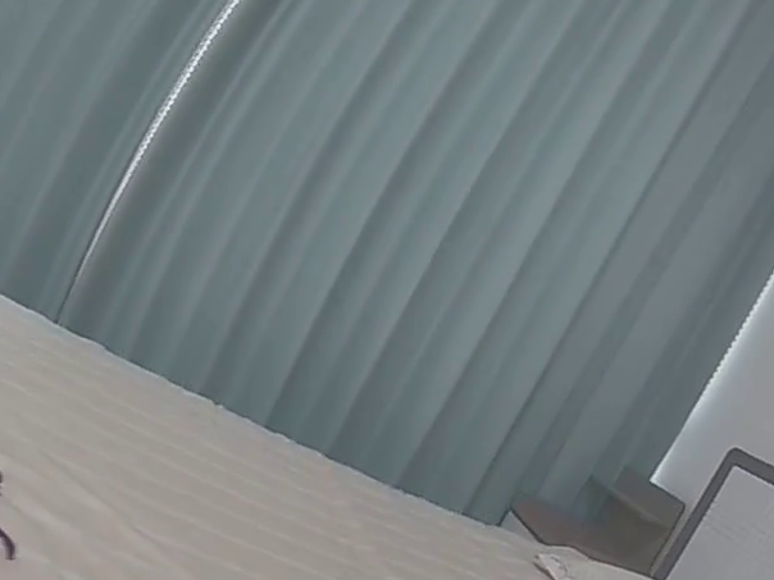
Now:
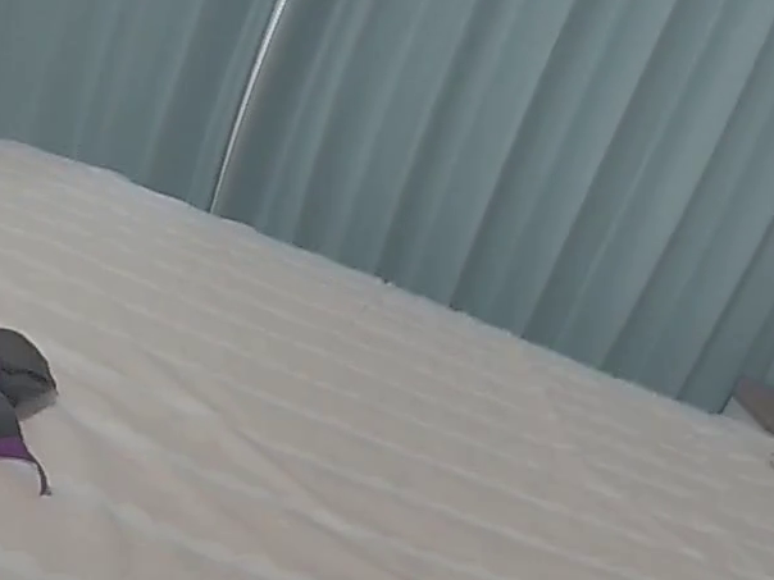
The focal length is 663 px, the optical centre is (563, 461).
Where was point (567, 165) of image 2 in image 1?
[374, 310]
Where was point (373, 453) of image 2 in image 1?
[226, 546]
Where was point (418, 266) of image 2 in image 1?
[241, 384]
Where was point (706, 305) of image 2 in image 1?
[487, 432]
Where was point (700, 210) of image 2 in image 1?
[484, 353]
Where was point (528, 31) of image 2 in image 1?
[352, 194]
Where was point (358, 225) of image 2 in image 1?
[191, 343]
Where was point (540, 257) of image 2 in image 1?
[346, 387]
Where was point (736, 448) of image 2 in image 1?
[505, 552]
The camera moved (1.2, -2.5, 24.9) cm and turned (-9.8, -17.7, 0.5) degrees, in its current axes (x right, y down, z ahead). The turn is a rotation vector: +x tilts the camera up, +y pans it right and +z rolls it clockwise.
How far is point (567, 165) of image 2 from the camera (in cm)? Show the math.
Same point in image 1: (374, 310)
Lens distortion: too large to triangulate
Depth ≈ 132.0 cm
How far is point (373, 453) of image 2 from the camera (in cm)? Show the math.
Same point in image 1: (226, 546)
Lens distortion: too large to triangulate
Depth ≈ 57.9 cm
